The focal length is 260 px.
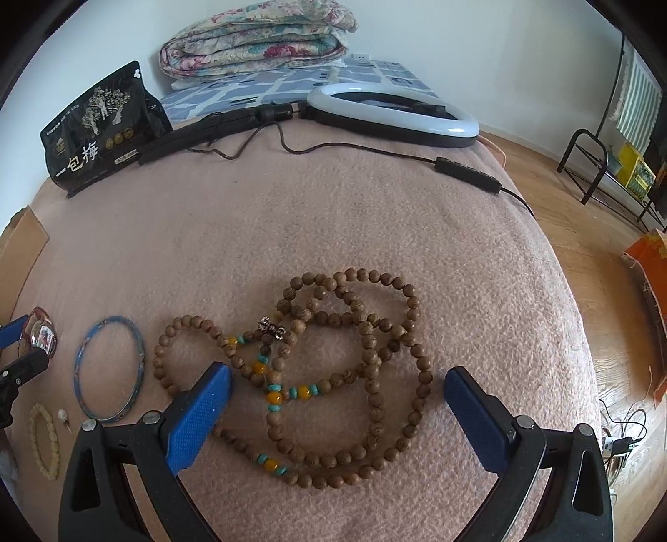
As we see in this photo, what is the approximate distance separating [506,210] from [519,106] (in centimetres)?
156.6

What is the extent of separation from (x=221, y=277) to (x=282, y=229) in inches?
2.02

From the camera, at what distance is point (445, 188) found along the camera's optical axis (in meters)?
0.20

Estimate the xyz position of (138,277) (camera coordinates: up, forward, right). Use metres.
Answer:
(0.008, 0.141, -0.138)

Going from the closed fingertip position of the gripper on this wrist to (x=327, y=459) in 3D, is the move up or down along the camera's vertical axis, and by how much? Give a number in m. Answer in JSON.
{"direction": "down", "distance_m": 0.032}

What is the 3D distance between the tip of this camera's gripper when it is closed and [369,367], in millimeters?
29

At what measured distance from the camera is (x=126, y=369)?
0.349 feet

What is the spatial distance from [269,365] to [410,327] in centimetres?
7.0

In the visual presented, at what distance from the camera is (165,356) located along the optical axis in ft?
0.37

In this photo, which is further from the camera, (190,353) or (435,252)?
(435,252)

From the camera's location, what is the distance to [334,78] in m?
0.52

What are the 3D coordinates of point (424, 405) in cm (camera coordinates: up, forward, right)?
(-5.3, 10.3, 4.0)

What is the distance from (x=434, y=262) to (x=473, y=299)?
0.109ft

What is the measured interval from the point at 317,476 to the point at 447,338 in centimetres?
9.1

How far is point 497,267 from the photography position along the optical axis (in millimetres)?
149

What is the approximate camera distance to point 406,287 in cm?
12.9

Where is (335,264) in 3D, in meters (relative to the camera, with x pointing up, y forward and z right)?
(0.015, 0.147, 0.000)

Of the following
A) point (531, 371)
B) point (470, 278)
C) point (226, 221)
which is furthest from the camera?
point (226, 221)

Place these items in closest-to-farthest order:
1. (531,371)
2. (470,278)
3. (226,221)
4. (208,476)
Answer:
(208,476) < (531,371) < (470,278) < (226,221)

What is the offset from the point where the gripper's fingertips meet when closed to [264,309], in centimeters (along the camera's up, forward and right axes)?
(2.6, 0.2, -3.8)

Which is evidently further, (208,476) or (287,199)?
(287,199)

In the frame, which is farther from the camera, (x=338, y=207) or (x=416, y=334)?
(x=338, y=207)

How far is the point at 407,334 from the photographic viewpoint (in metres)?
0.11

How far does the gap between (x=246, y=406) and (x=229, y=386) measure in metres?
0.01

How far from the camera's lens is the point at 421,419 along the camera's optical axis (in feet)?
0.33

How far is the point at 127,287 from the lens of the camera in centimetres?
13.7

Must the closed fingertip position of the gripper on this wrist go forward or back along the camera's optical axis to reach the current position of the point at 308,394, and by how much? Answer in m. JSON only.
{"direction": "back", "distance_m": 0.025}
